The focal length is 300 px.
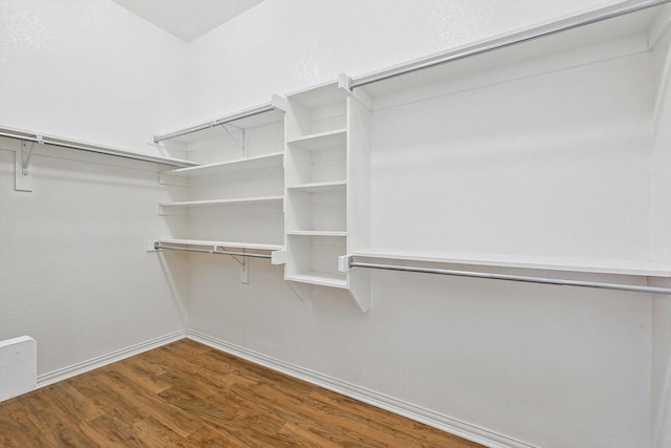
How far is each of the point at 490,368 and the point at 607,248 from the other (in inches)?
30.7

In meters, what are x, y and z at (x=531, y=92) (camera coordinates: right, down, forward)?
(0.94, -0.63, 1.45)

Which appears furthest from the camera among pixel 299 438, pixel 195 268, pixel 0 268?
pixel 195 268

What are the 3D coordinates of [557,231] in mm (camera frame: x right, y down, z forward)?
(1026, 34, 1394)

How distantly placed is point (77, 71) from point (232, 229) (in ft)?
5.31

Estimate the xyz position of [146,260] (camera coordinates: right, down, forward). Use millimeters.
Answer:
(-1674, 325, 2664)

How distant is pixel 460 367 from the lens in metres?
1.61

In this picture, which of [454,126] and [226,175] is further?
[226,175]

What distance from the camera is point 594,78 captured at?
133 centimetres

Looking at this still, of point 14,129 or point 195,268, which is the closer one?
point 14,129

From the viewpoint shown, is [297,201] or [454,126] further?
[297,201]

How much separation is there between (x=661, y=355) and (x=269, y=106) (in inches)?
88.6

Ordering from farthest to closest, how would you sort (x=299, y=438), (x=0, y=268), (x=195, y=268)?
(x=195, y=268) > (x=0, y=268) > (x=299, y=438)

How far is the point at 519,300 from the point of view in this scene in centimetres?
147

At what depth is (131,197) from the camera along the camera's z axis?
2.57m

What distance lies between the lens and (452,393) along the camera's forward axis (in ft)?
5.35

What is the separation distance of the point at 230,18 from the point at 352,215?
2.21 meters

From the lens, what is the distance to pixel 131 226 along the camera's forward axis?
2564 mm

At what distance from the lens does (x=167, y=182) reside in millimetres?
2797

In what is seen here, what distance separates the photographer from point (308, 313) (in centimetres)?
215

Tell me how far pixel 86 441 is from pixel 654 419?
8.63 feet

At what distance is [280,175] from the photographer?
7.52 ft

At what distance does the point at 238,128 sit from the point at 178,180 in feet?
2.95
